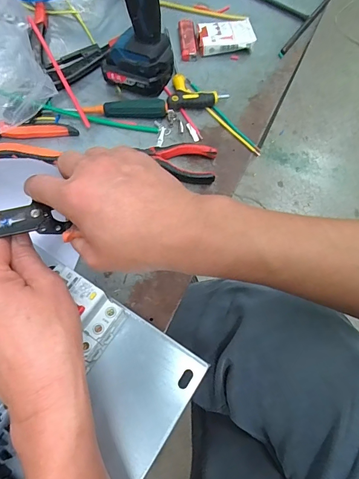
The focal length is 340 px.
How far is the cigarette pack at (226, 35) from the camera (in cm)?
54.3
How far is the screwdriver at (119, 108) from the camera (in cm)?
47.2
